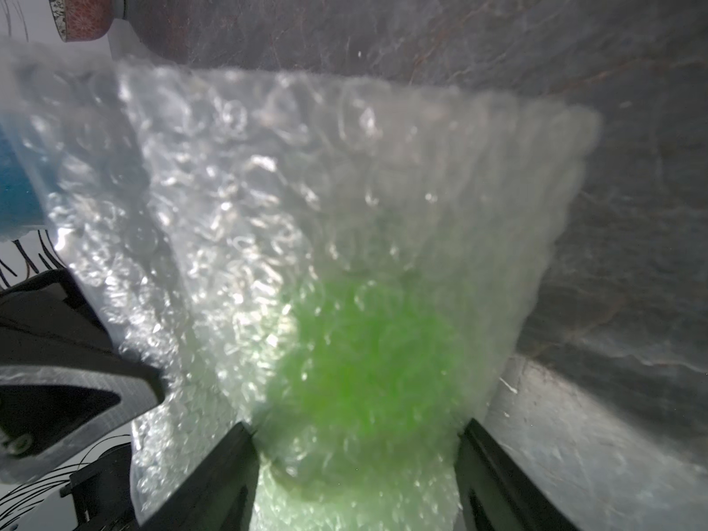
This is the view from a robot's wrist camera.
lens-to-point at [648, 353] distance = 9 centimeters
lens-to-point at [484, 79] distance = 10 centimeters
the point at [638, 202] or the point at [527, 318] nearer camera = The point at [638, 202]
